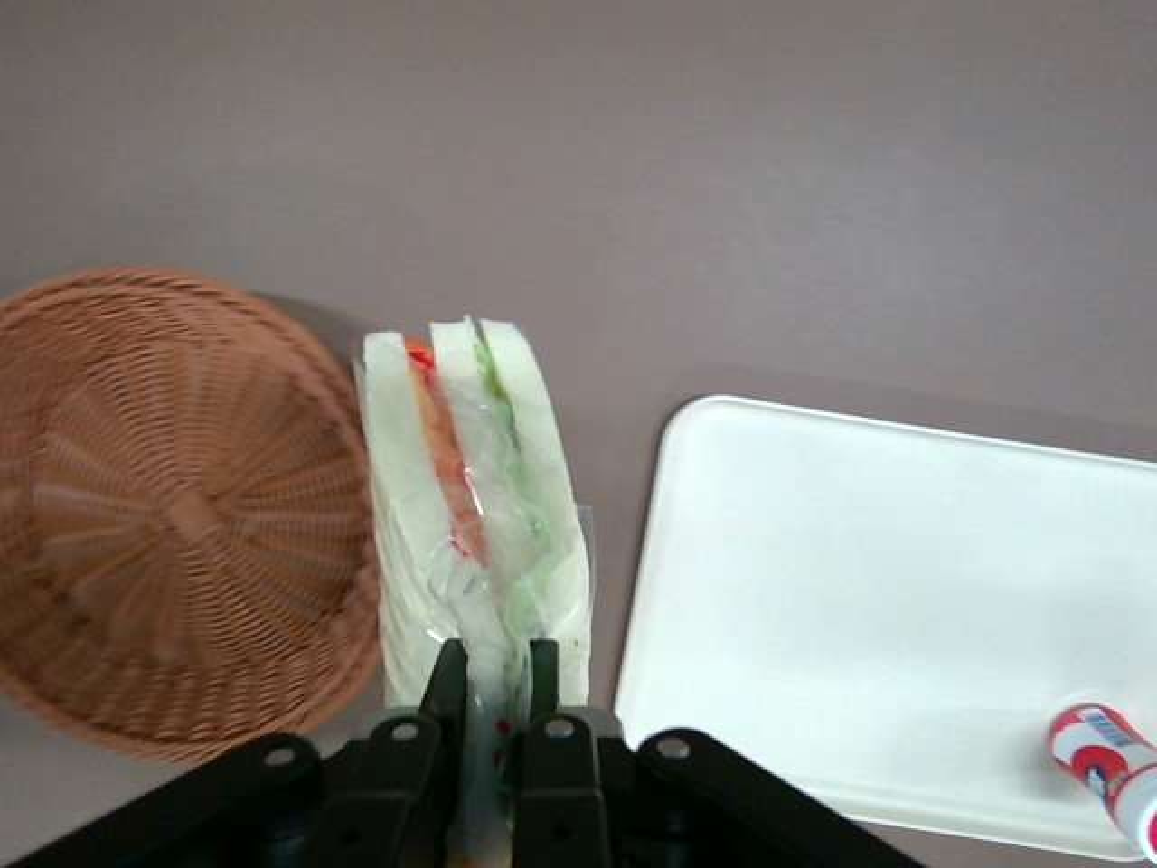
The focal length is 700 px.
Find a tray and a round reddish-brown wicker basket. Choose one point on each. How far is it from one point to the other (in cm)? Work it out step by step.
Tray: at (877, 601), depth ≈ 44.2 cm
Round reddish-brown wicker basket: at (190, 568), depth ≈ 44.5 cm
Difference across the image ≈ 43.7 cm
Depth difference = 44.5 − 44.2 = 0.3 cm
Total distance = √(difference across the image² + depth difference²) = √(43.7² + 0.3²) = 43.7 cm
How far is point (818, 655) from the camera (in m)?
0.450
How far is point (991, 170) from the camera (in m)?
0.397
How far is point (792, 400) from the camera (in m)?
0.425
